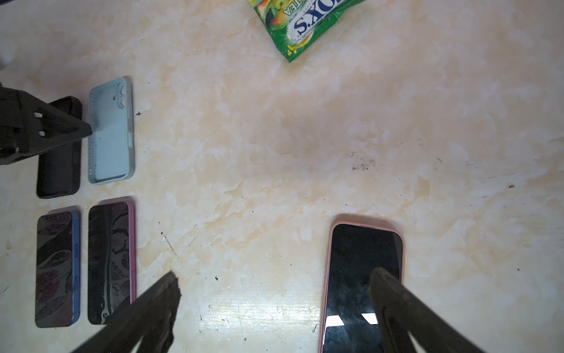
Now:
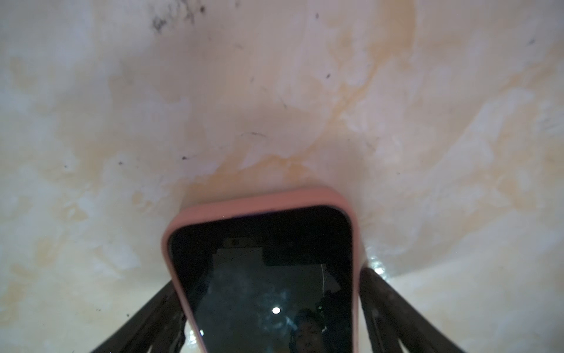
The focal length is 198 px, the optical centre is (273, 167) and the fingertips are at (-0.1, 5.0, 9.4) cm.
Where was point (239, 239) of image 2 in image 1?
[358, 232]
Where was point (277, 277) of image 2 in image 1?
[369, 257]
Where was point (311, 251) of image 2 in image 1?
[385, 250]
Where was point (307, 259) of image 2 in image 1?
[384, 255]
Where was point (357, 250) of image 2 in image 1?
[404, 263]
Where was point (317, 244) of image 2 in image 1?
[389, 249]
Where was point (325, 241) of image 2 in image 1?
[392, 249]
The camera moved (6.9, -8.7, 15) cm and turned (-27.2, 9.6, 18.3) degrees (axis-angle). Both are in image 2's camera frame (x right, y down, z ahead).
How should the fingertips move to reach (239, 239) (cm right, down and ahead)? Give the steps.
Match in image 1: (358, 232)
Lens distortion: small
Corrected for the turn = (358, 232) rotated by (27.2, -9.6, -18.3) degrees = (321, 113)
Disparity in y = 113 − 239 = -126 px
Pixels from centre = 113 − 167 = -54 px
Depth = (focal length × move down − pixels from centre × move ahead) / disparity = (198 × (-8.7) − (-54) × 15) / (-126) = (-1722.6 − (-810)) / (-126) = -912.6 / (-126) = 7.2 cm
Right of the camera ≈ -1.2 cm
Down from the camera ≈ 2.4 cm
From the fingertips = (right, down, depth) − fingertips = (-1.2, 2.4, 7.2) − (-0.1, 5.0, 9.4) = (-1.1, -2.6, -2.2) cm
Between the fingers? no
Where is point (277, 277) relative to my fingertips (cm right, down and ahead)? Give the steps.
Match in image 1: (369, 257)
Lens distortion: small
Corrected for the turn = (369, 257) rotated by (27.2, -9.6, -18.3) degrees = (333, 131)
Disparity in y = 131 − 277 = -146 px
Pixels from centre = 131 − 167 = -36 px
Depth = (focal length × move down − pixels from centre × move ahead) / disparity = (198 × (-8.7) − (-36) × 15) / (-146) = (-1722.6 − (-540)) / (-146) = -1182.6 / (-146) = 8.1 cm
Right of the camera ≈ 0.1 cm
Down from the camera ≈ 4.2 cm
From the fingertips = (right, down, depth) − fingertips = (0.1, 4.2, 8.1) − (-0.1, 5.0, 9.4) = (0.2, -0.8, -1.3) cm
Between the fingers? maybe
